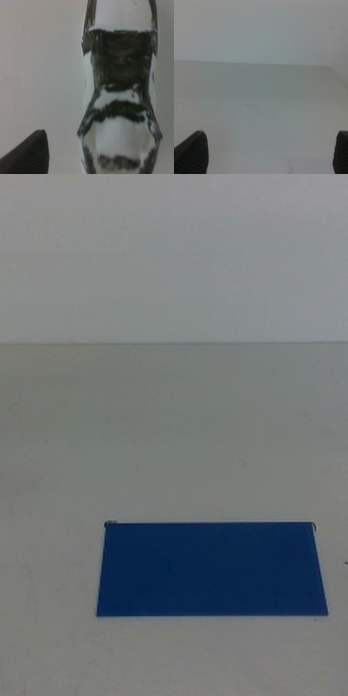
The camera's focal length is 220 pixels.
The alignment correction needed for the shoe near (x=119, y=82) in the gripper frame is 0 cm to the right and 3 cm up.
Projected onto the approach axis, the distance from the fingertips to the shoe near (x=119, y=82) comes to 2 cm.
